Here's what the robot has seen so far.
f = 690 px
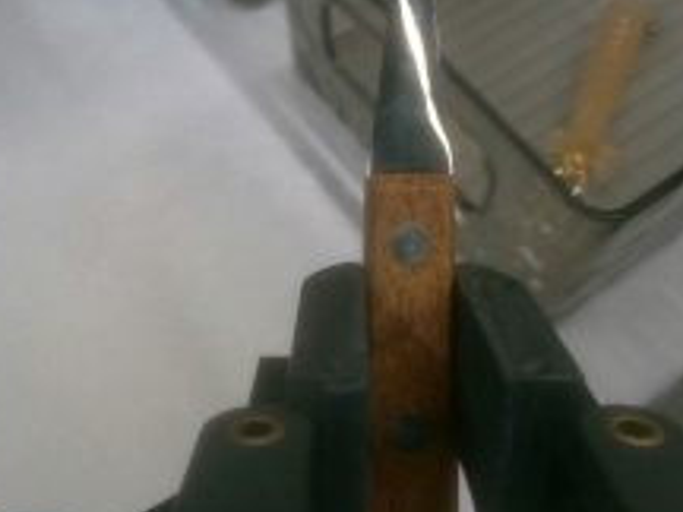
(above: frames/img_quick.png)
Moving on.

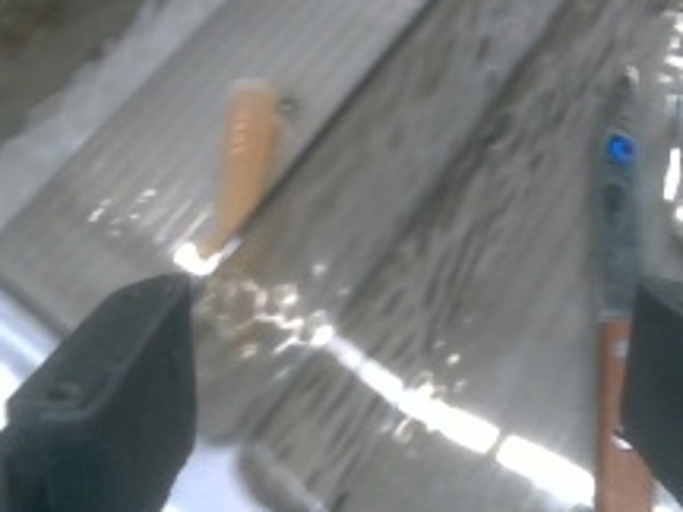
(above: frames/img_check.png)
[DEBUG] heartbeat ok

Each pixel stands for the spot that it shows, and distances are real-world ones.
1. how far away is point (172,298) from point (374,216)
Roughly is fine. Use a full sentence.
The real-world distance between point (374,216) and point (172,298) is approximately 6 inches.
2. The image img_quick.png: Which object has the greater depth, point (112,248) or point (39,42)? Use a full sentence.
Depth comparison of point (112,248) and point (39,42): the farther is point (39,42).
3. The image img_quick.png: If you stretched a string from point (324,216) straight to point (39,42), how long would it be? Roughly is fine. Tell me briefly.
The distance from point (324,216) to point (39,42) is 6 inches.
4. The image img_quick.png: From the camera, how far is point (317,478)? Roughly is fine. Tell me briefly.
Point (317,478) sits 3 inches from the camera.
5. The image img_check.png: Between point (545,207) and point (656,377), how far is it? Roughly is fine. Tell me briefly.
The 3D distance between point (656,377) and point (545,207) comes to 6 inches.
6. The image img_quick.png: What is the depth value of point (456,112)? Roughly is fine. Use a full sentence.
Relative to the camera, point (456,112) sits at a depth of 7 inches.
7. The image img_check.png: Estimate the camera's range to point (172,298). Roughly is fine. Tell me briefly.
The range from the camera to point (172,298) is 4 inches.
